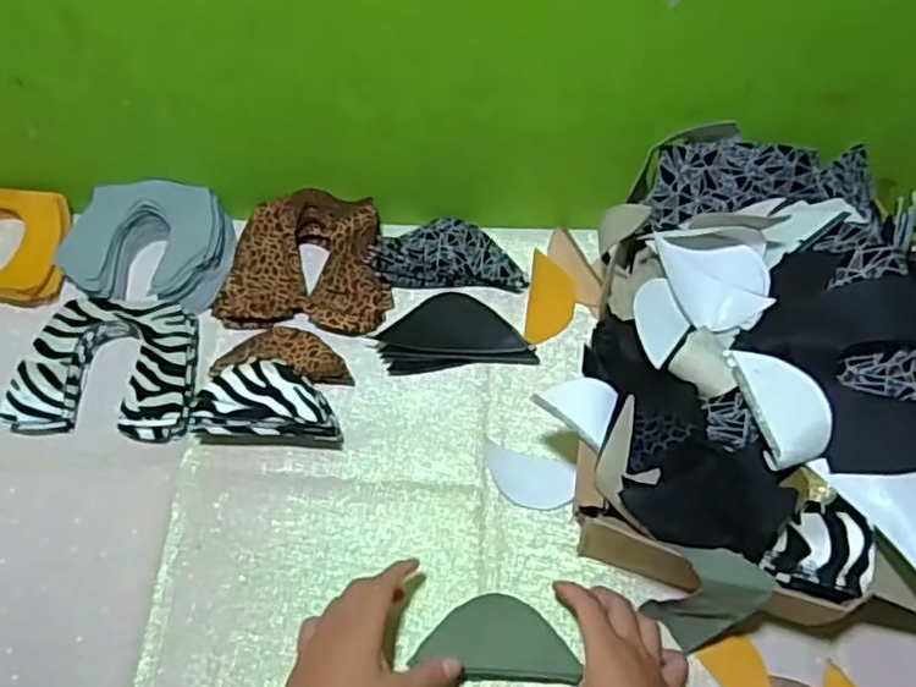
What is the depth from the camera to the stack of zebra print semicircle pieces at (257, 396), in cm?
65.1
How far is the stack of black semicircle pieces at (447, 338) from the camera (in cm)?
70.8
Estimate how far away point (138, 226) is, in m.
0.727
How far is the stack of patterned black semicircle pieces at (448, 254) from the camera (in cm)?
74.5
